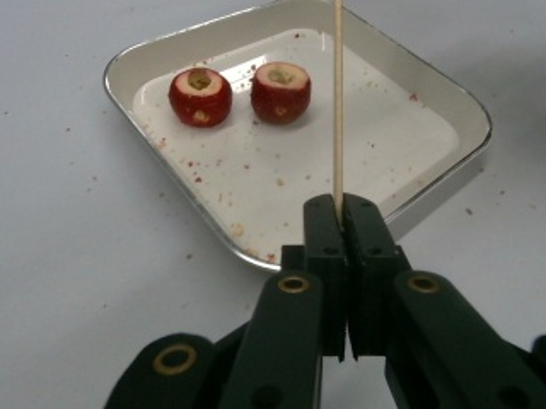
Input: Distance of the surface at 388,144 from camera < 11 centimeters? (Y/N)
Output: N
Input: Please give distance of the surface at 21,74 from the surface at 0,365.
Output: around 15.1 centimeters
Input: What distance separates the surface at 336,208 from the surface at 318,309?
Output: around 3.7 centimeters
